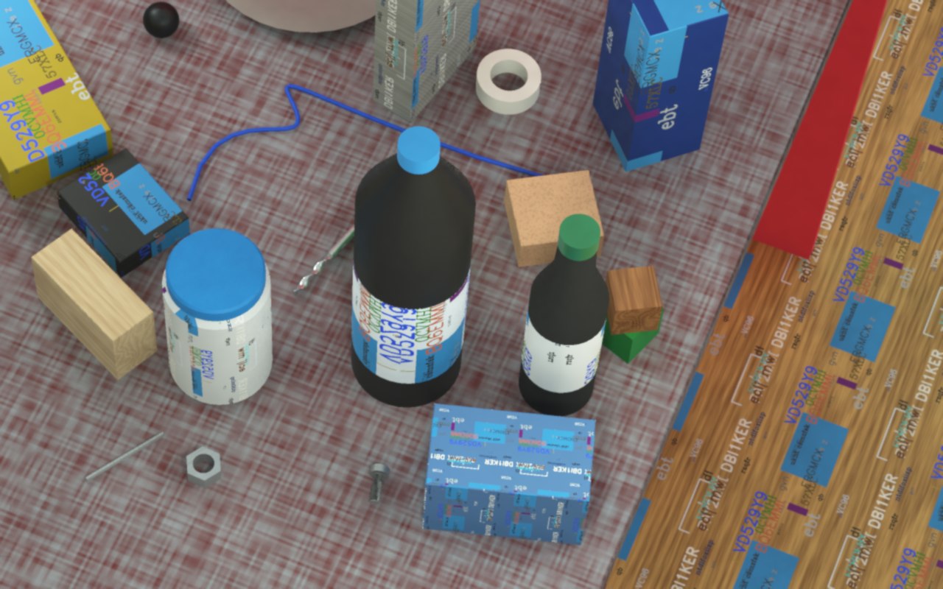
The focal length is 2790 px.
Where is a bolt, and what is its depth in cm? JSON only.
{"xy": [379, 478], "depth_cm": 215.9}
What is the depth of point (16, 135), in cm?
226.5
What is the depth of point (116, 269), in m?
2.247
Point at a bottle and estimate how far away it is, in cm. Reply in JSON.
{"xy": [565, 323], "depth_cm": 208.3}
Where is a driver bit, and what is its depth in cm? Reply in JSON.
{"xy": [124, 456], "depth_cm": 216.6}
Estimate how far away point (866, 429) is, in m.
3.118
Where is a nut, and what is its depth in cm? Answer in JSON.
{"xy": [201, 457], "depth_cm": 216.4}
